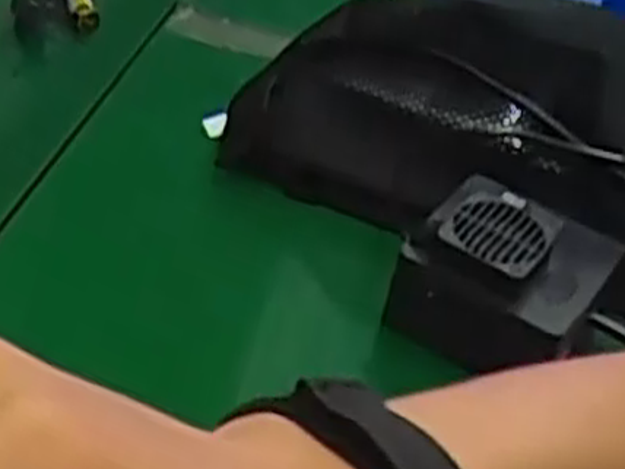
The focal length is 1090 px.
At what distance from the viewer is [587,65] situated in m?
0.581

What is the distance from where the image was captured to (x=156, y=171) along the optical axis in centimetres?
55.2

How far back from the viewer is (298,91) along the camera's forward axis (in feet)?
1.780

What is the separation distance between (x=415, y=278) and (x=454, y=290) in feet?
0.058

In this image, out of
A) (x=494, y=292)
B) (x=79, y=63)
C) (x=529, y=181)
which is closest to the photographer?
(x=494, y=292)

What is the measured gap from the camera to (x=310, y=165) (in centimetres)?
54.5

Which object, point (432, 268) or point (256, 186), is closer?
point (432, 268)

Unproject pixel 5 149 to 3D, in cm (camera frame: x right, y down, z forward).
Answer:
(-19.0, -5.2, 66.0)

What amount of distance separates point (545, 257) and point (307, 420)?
0.777 feet

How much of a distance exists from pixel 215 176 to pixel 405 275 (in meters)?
0.131

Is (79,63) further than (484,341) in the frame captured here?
Yes

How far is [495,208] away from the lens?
0.476 m

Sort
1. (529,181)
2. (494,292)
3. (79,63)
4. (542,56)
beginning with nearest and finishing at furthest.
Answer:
(494,292) → (529,181) → (542,56) → (79,63)

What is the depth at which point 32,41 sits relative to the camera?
0.643m

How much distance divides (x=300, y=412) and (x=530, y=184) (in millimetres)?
292

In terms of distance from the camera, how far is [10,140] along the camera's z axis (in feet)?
2.160

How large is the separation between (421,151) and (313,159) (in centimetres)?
5.3

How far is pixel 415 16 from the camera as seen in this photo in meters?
0.564

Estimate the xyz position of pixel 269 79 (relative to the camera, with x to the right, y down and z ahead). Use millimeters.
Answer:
(-21, -77, 540)

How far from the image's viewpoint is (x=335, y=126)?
54.5 centimetres

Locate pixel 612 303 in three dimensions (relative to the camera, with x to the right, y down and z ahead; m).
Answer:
(0.137, 0.031, 0.512)

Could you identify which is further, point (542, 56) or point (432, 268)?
point (542, 56)

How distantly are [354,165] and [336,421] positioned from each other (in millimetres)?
313
